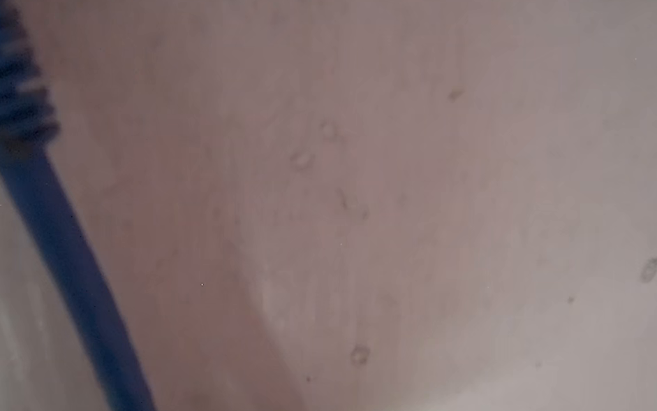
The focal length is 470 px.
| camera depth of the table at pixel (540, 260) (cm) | 11 |
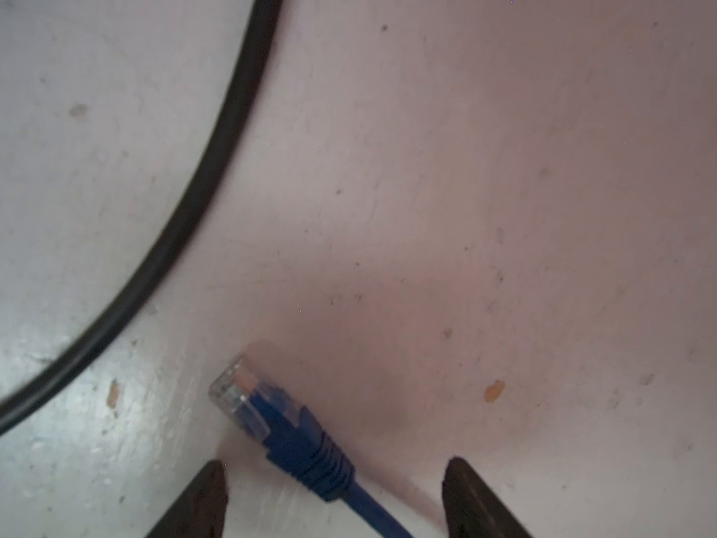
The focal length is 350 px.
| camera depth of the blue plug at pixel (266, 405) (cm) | 8 |
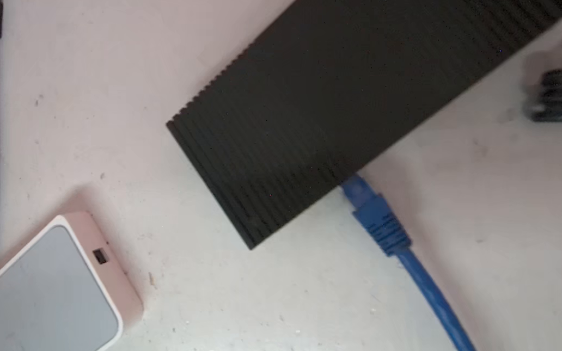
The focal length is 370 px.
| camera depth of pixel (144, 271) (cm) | 19 |
